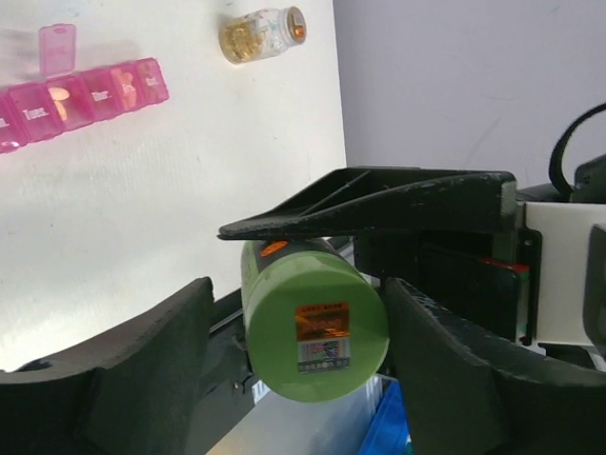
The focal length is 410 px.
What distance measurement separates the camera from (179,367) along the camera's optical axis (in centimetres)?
10.8

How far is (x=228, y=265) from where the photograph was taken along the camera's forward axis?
0.513 meters

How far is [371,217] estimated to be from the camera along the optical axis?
0.173 meters

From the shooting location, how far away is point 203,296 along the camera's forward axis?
0.133 m

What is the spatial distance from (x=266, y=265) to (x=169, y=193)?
309mm

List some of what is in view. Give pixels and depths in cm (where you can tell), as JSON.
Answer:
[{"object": "bench", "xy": [154, 212], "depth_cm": 41.6}, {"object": "glass vial", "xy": [263, 34]}]

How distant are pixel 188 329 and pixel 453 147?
0.703 m

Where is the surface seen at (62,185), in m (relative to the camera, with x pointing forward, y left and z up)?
(0.337, 0.198, 0.034)

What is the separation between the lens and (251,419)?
55.5 centimetres

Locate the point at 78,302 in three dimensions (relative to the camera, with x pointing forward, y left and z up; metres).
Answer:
(0.350, 0.193, -0.065)

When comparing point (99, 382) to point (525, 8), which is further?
point (525, 8)

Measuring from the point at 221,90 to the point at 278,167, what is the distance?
14.3 centimetres

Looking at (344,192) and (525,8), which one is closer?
(344,192)

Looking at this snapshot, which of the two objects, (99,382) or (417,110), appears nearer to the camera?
(99,382)

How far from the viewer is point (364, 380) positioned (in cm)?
14.5

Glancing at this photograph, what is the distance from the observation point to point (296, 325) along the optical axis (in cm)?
13.6

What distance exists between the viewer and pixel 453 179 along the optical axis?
0.156 meters

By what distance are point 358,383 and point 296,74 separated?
560mm
